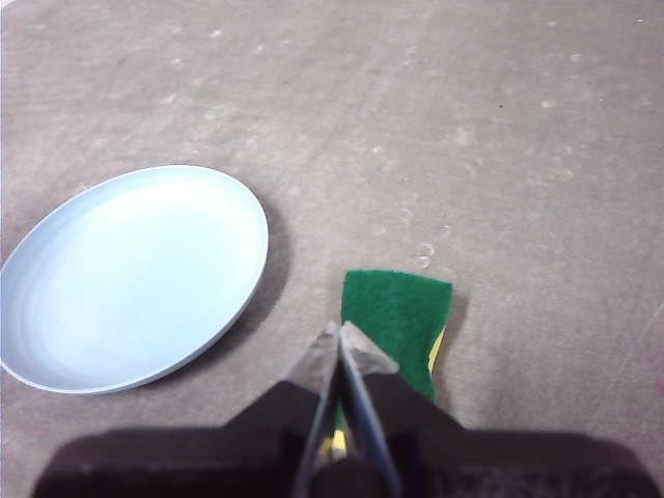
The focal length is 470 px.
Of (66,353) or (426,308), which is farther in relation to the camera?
(66,353)

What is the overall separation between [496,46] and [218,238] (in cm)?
35.4

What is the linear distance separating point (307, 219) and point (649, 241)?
0.243 meters

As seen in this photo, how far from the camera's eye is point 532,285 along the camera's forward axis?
1.014 ft

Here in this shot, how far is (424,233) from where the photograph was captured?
348 millimetres

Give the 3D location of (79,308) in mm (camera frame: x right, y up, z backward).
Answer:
(-187, -44, -337)

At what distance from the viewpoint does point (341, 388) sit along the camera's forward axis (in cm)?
11.6

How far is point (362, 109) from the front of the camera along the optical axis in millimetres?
455

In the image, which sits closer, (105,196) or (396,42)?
(105,196)

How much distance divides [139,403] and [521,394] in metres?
0.230

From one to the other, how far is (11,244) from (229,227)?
195mm

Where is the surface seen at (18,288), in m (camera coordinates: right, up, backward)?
(-0.231, -0.030, -0.337)

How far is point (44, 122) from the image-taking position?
0.511m

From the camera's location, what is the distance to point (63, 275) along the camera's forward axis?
0.356m

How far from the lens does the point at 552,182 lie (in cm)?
36.3

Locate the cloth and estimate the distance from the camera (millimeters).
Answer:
[400,312], 269 millimeters

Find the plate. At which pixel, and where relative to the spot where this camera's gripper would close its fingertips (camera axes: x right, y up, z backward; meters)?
(130,275), offset (-0.157, 0.005, -0.218)

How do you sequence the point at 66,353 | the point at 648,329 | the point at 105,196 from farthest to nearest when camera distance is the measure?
the point at 105,196 > the point at 66,353 > the point at 648,329

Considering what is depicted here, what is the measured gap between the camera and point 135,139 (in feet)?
1.542
